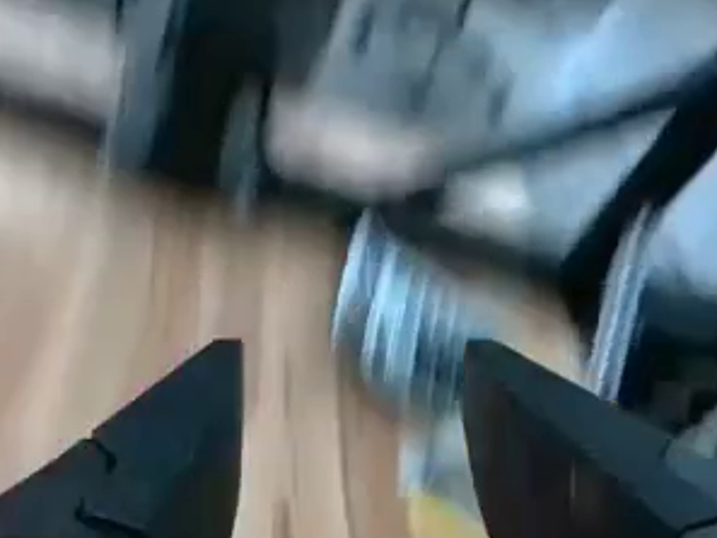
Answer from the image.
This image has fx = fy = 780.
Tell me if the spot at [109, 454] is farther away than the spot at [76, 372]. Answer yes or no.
No.
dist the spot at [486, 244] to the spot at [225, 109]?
About 269 mm.
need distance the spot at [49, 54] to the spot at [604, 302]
About 531 mm.
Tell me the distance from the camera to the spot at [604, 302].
About 695 mm.
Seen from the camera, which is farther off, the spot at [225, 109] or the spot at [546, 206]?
The spot at [546, 206].
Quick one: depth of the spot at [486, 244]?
About 713 mm.
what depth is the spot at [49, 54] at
About 661 mm.
